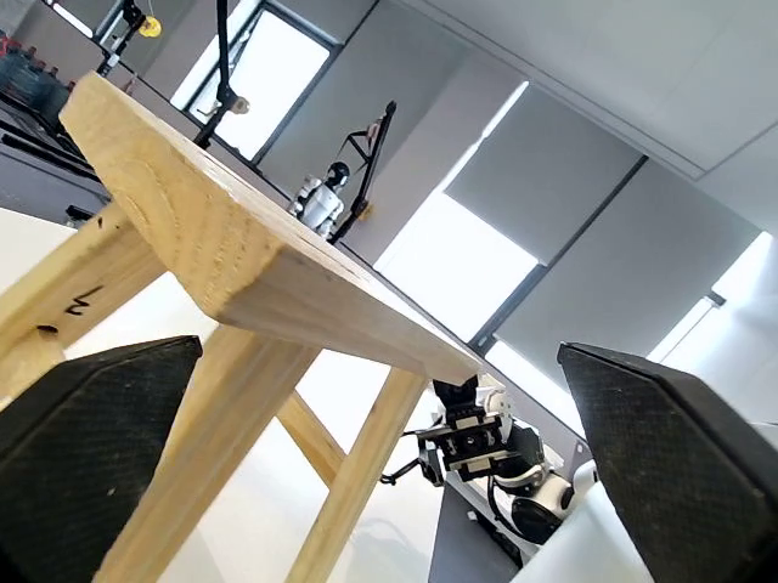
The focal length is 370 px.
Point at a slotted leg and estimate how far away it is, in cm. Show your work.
Location: (358, 476)
Edge pixels: (338, 471), (372, 488)
Size in the image = sqrt((372 - 338)**2 + (488 - 471)**2) = 38 px
Physical size ~ 2.6 cm
Depth = focal length * physical size / size in the image = 370 * 2.6 / 38 = 25.3 cm
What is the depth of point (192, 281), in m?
0.08
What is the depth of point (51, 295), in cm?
17.6
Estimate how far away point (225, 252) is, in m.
0.08
